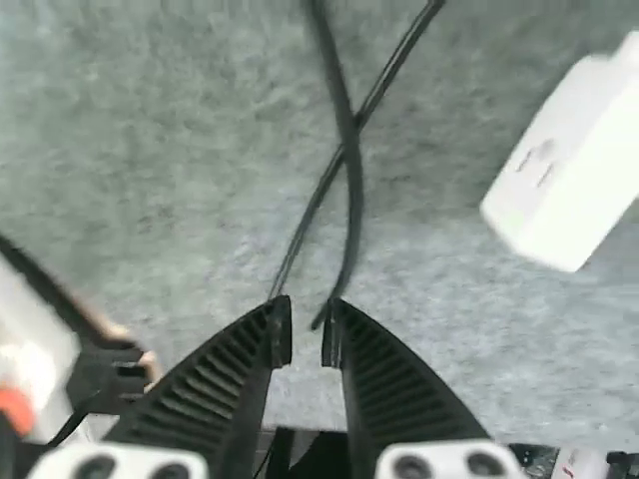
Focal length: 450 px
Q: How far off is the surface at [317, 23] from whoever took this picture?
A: Looks like 12.5cm.
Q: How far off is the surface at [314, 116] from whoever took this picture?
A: Looks like 13.6cm.
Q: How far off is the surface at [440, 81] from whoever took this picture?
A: Looks like 12.9cm.
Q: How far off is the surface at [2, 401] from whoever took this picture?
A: Looks like 15.8cm.
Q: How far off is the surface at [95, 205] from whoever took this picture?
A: Looks like 15.5cm.
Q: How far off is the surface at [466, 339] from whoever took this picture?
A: Looks like 16.6cm.
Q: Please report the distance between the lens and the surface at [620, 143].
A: It's roughly 10.4cm from the lens.
